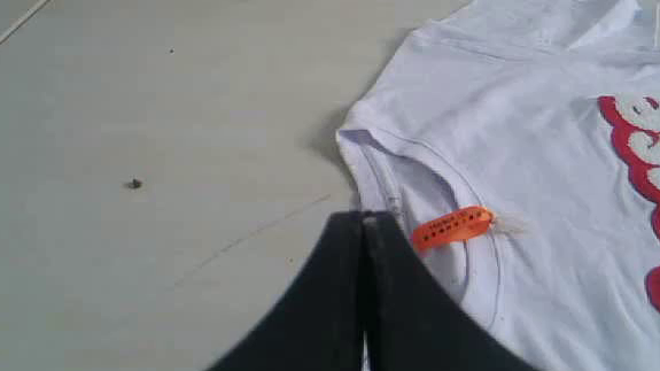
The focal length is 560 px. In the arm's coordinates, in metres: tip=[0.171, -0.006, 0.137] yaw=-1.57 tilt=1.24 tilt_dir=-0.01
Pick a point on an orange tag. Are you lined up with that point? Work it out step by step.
Orange tag: pixel (452, 227)
Where the gripper would land, going straight down: below the image
Gap right in the image ≈ 0.058 m
Gap up in the image ≈ 0.132 m
Image right, in the arm's axes = (cos(yaw), sin(yaw)) = (cos(-1.57), sin(-1.57)) = (0.001, -1.000)
Image up, in the arm's axes = (-sin(yaw), cos(yaw)) = (1.000, 0.001)
Move = gap right · image right + gap up · image up = 0.058 · (0.001, -1.000) + 0.132 · (1.000, 0.001) = (0.132, -0.058) m
New position = tip + move = (0.171, -0.006) + (0.132, -0.058) = (0.303, -0.064) m
Length of the move = √(0.132² + (-0.058)²) = 0.144 m
Lined up (within 0.02 m)? 0.144 ≥ 0.02, so no
